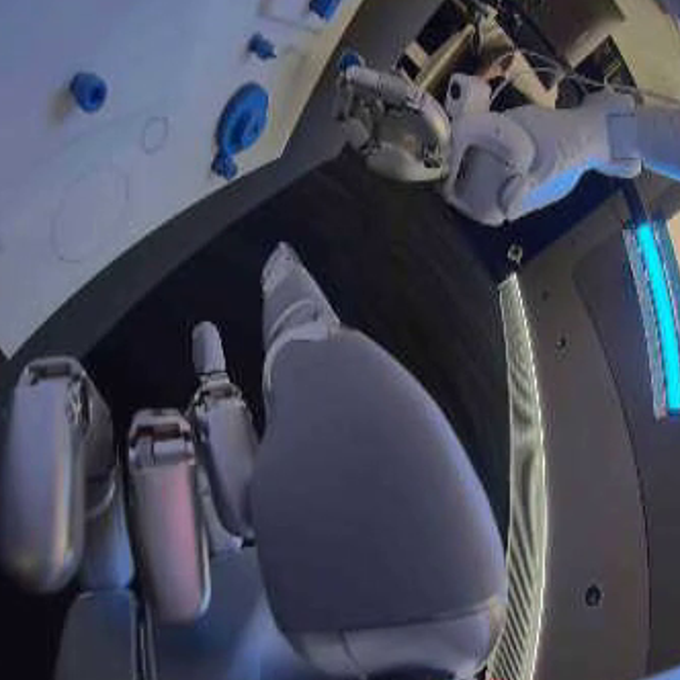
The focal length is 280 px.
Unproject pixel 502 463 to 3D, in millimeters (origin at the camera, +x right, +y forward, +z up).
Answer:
(983, 1442, -543)

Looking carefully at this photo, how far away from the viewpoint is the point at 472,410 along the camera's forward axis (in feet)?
4.602

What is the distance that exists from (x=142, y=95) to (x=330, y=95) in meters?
0.352

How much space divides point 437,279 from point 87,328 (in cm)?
176.3

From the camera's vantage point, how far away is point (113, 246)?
17.4 cm

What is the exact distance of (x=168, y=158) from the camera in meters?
0.178

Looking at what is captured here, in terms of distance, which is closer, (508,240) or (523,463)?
(523,463)

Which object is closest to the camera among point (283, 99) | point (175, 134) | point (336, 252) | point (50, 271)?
point (50, 271)

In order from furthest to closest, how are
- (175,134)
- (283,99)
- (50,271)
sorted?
(283,99), (175,134), (50,271)

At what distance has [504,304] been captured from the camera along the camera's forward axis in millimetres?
2463

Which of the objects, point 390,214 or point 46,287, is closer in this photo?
point 46,287

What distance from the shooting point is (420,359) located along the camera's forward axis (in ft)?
4.145

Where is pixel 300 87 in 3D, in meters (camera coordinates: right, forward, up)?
(-0.036, 0.289, 0.248)

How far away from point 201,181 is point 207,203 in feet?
0.192

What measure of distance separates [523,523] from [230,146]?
1.825m

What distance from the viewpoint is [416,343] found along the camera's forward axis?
50.85 inches

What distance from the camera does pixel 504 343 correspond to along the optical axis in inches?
84.86

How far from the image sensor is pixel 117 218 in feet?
0.527

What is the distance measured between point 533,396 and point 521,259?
1.302m

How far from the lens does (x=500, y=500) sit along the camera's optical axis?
130.3 cm

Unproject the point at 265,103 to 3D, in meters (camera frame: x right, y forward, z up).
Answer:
(-0.063, 0.229, 0.186)

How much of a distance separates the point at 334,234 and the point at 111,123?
1162mm

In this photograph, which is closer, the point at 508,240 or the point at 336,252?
the point at 336,252
